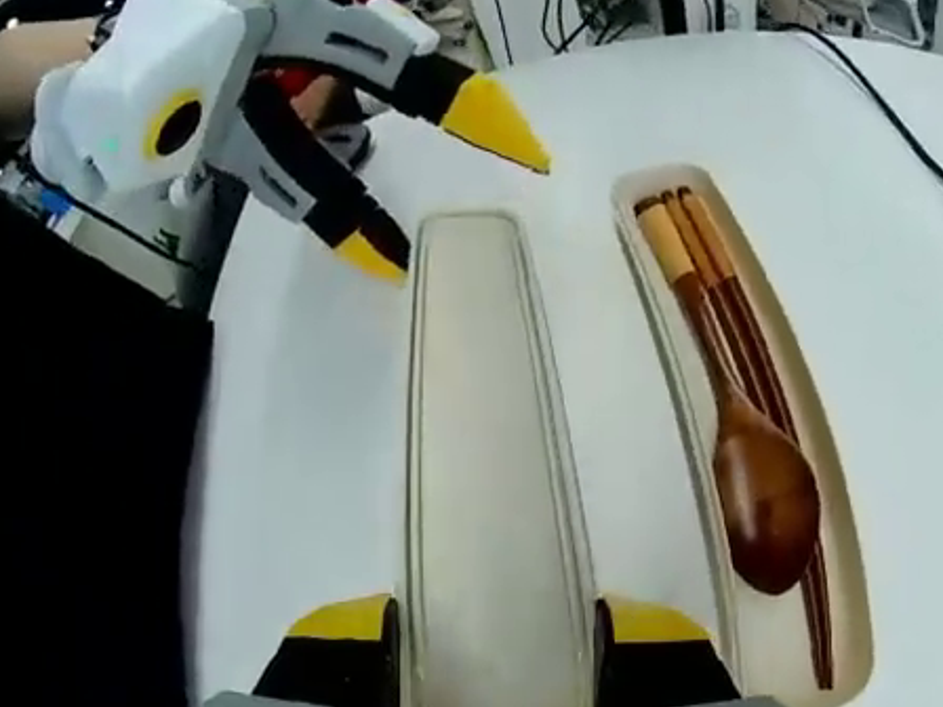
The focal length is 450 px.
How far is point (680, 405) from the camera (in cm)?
16.6
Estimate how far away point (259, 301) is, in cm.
28.3
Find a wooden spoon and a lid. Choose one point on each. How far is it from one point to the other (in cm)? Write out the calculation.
Wooden spoon: pixel (752, 449), depth: about 13.6 cm
Lid: pixel (491, 480), depth: about 13.1 cm
Gap in the image plane: about 9.2 cm
Depth gap = 13.6 - 13.1 = 0.5 cm
Total distance = sqrt(gap in the image plane^2 + depth gap^2) = sqrt(9.2^2 + 0.5^2) = 9.2 cm
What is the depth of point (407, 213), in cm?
26.3
